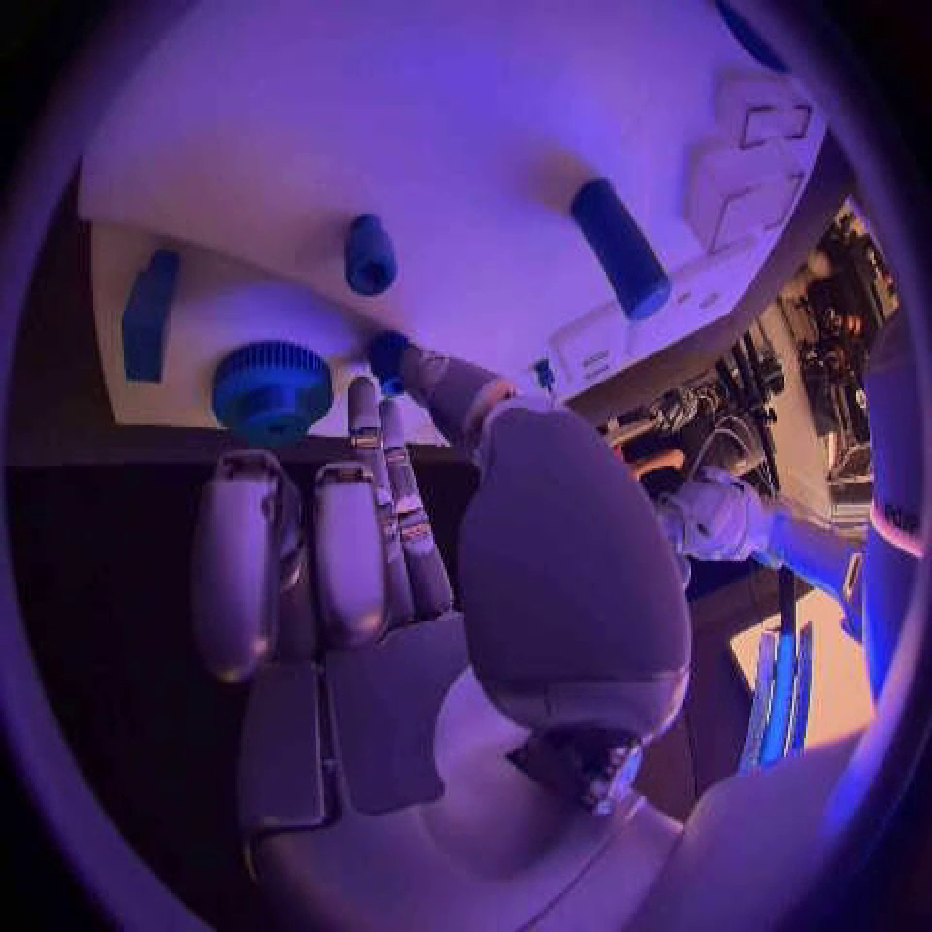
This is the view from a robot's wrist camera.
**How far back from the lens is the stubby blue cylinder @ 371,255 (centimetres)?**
5 cm.

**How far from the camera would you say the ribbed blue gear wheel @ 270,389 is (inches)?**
4 in.

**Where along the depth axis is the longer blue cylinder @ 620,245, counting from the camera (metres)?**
0.06 m.

